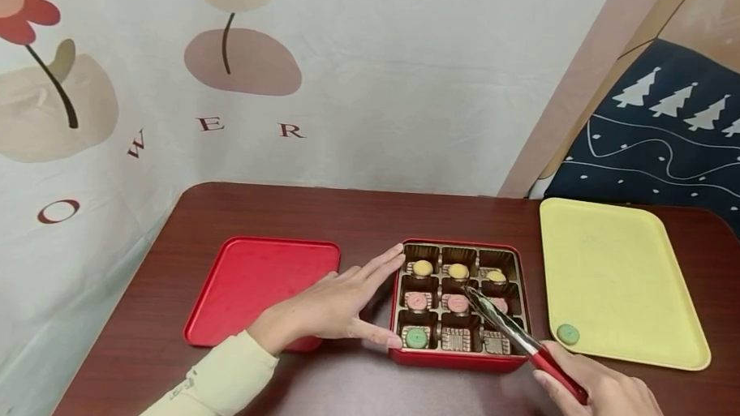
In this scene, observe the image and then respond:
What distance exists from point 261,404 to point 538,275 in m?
0.431

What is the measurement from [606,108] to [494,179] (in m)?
0.215

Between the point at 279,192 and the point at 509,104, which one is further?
the point at 279,192

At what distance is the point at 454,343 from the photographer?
0.526 metres

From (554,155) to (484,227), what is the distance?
0.582ft

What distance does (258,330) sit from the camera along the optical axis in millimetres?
426

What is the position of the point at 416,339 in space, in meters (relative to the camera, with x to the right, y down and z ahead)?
(0.063, 0.197, 0.519)

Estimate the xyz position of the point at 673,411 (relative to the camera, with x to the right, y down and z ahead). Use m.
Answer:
(0.387, 0.290, 0.460)

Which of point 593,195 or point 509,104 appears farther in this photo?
point 593,195

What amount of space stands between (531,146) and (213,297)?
0.540m

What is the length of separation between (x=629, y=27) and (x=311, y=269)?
556 mm

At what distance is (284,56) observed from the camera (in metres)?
0.501

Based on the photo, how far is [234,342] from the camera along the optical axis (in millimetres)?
416

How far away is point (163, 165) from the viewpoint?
63.1 centimetres

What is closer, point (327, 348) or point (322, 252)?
point (327, 348)

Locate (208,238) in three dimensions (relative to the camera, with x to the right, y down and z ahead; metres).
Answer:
(-0.255, 0.052, 0.647)

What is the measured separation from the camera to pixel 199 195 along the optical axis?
0.710m

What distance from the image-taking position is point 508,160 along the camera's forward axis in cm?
61.9

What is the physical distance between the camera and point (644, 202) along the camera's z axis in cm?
69.6

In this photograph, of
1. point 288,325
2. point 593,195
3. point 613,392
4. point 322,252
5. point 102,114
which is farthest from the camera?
point 593,195

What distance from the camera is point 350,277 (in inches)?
20.18

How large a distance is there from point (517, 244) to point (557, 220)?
4.19 inches

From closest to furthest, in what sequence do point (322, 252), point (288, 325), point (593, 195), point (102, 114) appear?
1. point (288, 325)
2. point (102, 114)
3. point (322, 252)
4. point (593, 195)
